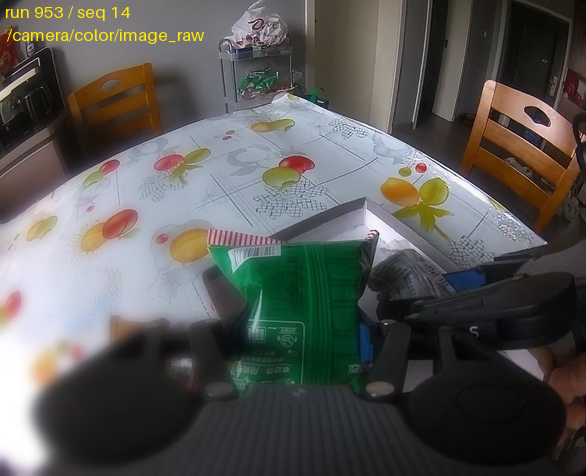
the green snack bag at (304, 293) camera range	12.8 cm
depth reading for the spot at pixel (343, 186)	36.5 cm
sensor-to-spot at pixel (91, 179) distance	41.8 cm
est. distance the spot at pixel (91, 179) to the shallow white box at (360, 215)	50.9 cm
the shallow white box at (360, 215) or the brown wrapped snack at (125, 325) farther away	the shallow white box
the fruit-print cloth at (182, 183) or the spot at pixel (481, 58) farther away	the spot at pixel (481, 58)
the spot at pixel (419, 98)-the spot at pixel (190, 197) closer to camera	the spot at pixel (190, 197)
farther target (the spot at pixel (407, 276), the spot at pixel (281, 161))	the spot at pixel (281, 161)
